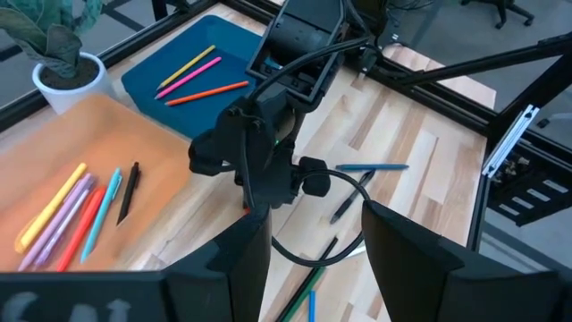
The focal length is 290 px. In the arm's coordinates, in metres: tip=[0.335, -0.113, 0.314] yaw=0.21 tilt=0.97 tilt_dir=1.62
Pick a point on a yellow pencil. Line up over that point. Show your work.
Yellow pencil: at (32, 229)
Spot straight below the gripper: (241, 318)
Gap right in the picture ≈ -0.277 m
Gap up in the picture ≈ 0.095 m
Picture right, in the arm's axes = (cos(yaw), sin(yaw)) = (cos(0.21), sin(0.21)) = (0.978, 0.208)
Picture up, in the arm's axes = (-sin(yaw), cos(yaw)) = (-0.208, 0.978)
Move = gap right · picture right + gap up · picture up = -0.277 · (0.978, 0.208) + 0.095 · (-0.208, 0.978) = (-0.291, 0.035) m
Goal = tip + move = (0.335, -0.113) + (-0.291, 0.035) = (0.044, -0.078) m
Distance to move = √((-0.291)² + 0.035²) = 0.293 m
Lined up to begin with (within 0.02 m)? 0.293 ≥ 0.02, so no
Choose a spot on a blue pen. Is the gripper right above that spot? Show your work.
Blue pen: at (116, 178)
Spot straight below the gripper: (241, 318)
Gap right in the picture ≈ -0.202 m
Gap up in the picture ≈ 0.181 m
Picture right, in the arm's axes = (cos(yaw), sin(yaw)) = (cos(0.21), sin(0.21)) = (0.978, 0.208)
Picture up, in the arm's axes = (-sin(yaw), cos(yaw)) = (-0.208, 0.978)
Move = gap right · picture right + gap up · picture up = -0.202 · (0.978, 0.208) + 0.181 · (-0.208, 0.978) = (-0.235, 0.135) m
Goal = tip + move = (0.335, -0.113) + (-0.235, 0.135) = (0.100, 0.022) m
Distance to move = √((-0.235)² + 0.135²) = 0.271 m
Lined up (within 0.02 m)? 0.271 ≥ 0.02, so no
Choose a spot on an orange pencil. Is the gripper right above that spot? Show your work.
Orange pencil: at (90, 210)
Spot straight below the gripper: (241, 318)
Gap right in the picture ≈ -0.218 m
Gap up in the picture ≈ 0.126 m
Picture right, in the arm's axes = (cos(yaw), sin(yaw)) = (cos(0.21), sin(0.21)) = (0.978, 0.208)
Picture up, in the arm's axes = (-sin(yaw), cos(yaw)) = (-0.208, 0.978)
Move = gap right · picture right + gap up · picture up = -0.218 · (0.978, 0.208) + 0.126 · (-0.208, 0.978) = (-0.239, 0.078) m
Goal = tip + move = (0.335, -0.113) + (-0.239, 0.078) = (0.096, -0.035) m
Distance to move = √((-0.239)² + 0.078²) = 0.251 m
Lined up (within 0.02 m)? 0.251 ≥ 0.02, so no
